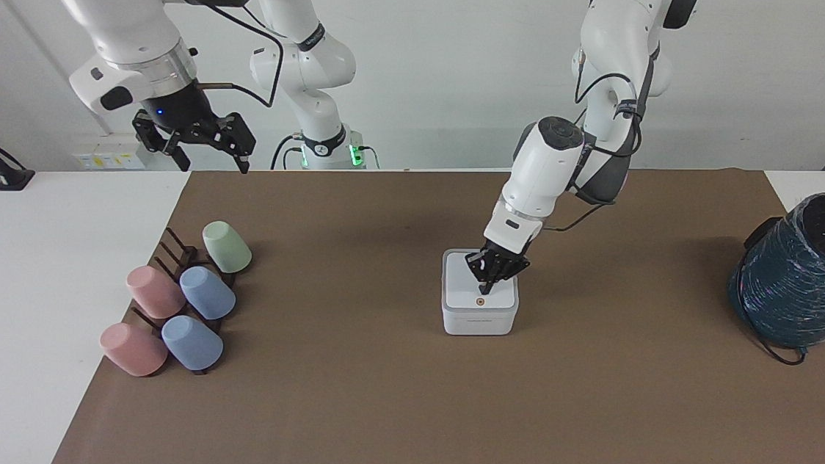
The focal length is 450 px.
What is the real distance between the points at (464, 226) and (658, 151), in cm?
133.5
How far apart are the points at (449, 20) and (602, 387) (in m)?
1.29
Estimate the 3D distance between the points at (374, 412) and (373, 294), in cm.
26.2
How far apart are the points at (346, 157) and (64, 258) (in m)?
0.71
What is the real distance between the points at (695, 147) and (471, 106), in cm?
105.0
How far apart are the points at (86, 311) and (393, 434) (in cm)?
72.3
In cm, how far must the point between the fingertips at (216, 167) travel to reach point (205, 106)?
13.2
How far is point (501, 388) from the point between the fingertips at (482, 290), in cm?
19.8
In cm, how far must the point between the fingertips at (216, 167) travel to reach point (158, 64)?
21.3
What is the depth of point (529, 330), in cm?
96.4
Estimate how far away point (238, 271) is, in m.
1.02
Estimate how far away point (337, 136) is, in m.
1.28
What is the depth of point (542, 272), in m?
1.05
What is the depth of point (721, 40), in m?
1.64
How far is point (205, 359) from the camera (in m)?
0.87
